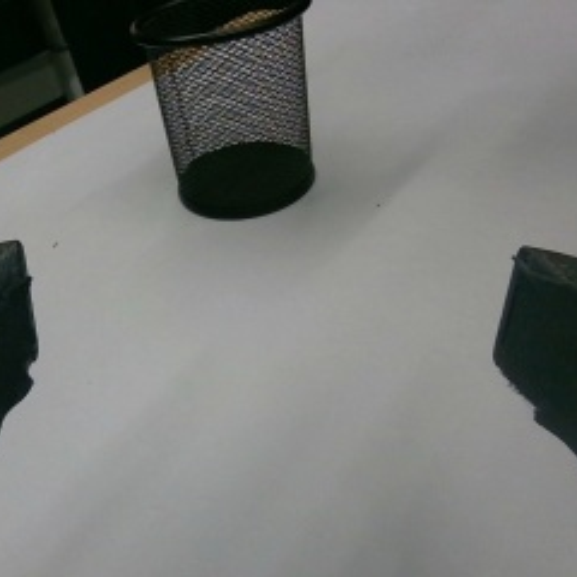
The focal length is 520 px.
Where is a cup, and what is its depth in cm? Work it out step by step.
Location: (234, 109)
Edge pixels: (162, 110), (306, 106)
Apparent size = sqrt((306 - 162)**2 + (110 - 106)**2) = 144 px
Physical size ~ 7.5 cm
Distance = focal length * physical size / apparent size = 520 * 7.5 / 144 = 27.1 cm
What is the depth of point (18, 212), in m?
0.345
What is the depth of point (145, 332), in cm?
23.6
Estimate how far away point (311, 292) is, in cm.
23.9
